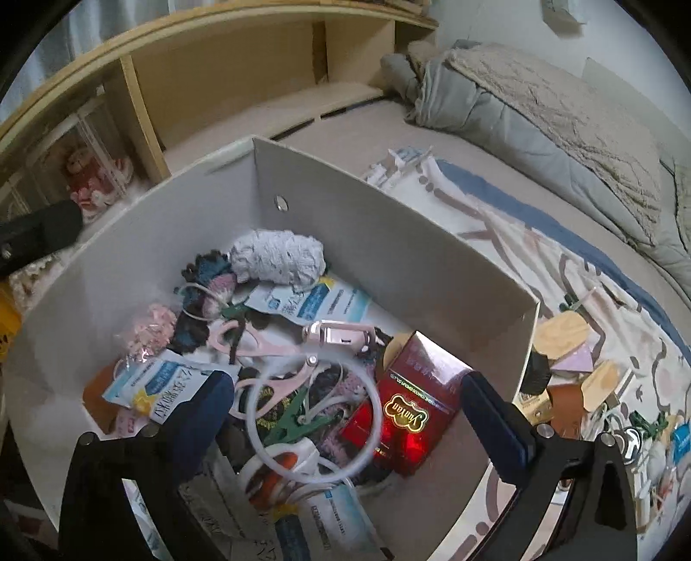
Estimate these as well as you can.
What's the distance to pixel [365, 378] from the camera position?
About 19.7 centimetres from the camera.
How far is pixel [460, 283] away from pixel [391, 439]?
~11.2 centimetres
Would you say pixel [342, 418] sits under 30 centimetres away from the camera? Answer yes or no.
yes
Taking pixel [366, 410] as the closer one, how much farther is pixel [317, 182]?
Pixel [317, 182] sits 3.6 centimetres further back.
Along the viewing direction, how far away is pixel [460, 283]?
About 16.9 centimetres.
